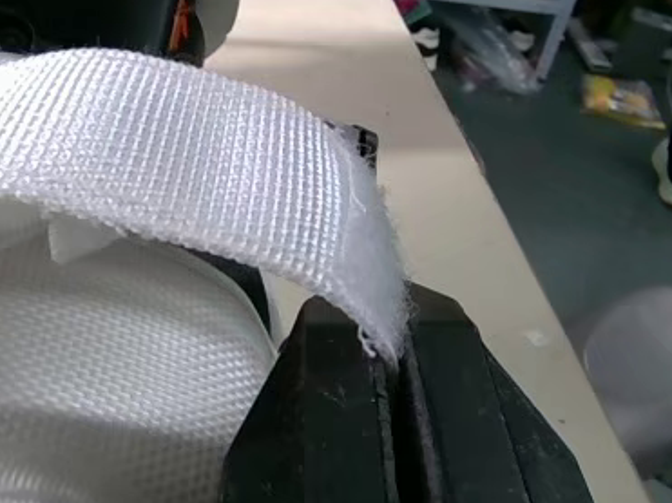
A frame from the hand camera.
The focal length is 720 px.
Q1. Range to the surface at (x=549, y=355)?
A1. 18.8 cm

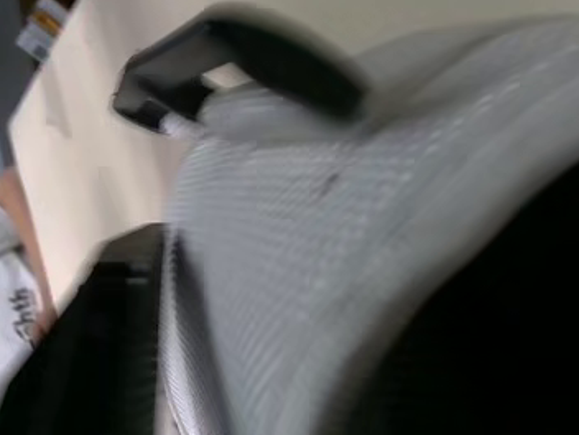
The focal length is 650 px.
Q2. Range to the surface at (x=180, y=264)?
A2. 9.0 cm

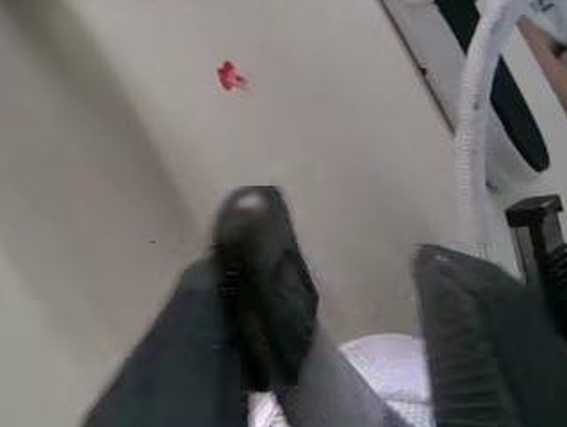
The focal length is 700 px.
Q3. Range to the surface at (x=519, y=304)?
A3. 7.8 cm

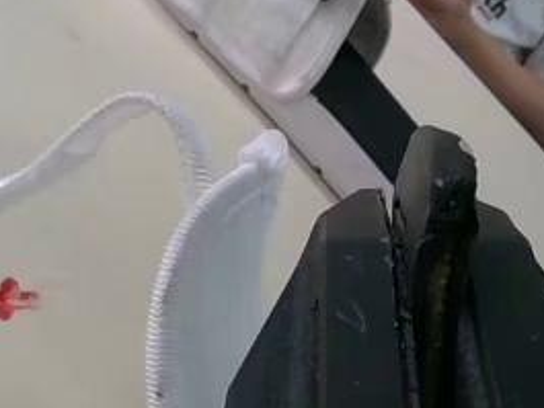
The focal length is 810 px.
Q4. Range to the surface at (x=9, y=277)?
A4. 21.2 cm

